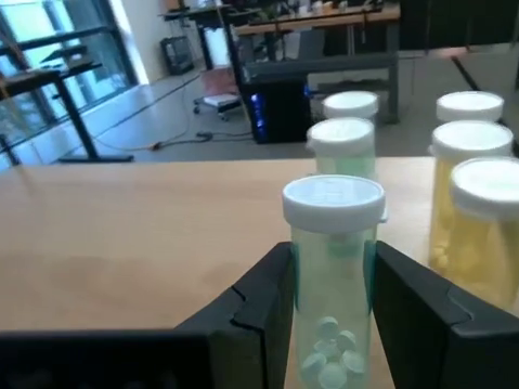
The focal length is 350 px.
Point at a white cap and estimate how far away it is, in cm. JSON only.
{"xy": [334, 204], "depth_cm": 8.7}
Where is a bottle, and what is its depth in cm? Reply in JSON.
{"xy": [503, 187], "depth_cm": 9.4}
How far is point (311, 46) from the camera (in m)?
3.097
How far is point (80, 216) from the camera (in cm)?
23.4
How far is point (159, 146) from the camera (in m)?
2.963
